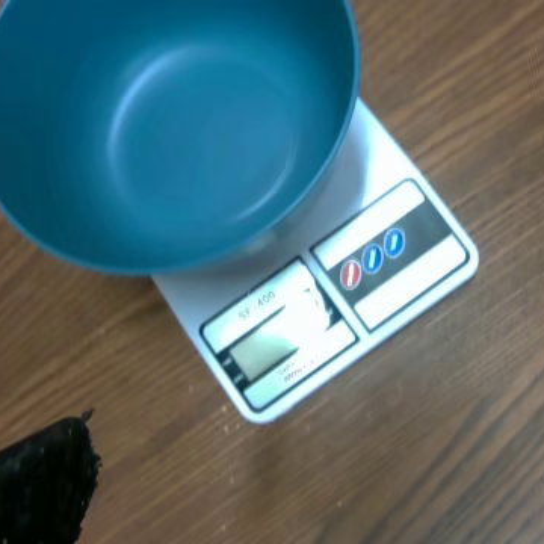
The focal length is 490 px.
**Along the direction of approach, how far does the white scale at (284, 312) lie ahead of the tips?**
154 mm.

**Estimate the left/right move needed to align the gripper with the white scale.**
Left by 27 mm.

**you're the gripper. is the blue bowl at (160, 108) less than 100 mm from your fingertips? Write 1 for yes and 0 for no.**
0

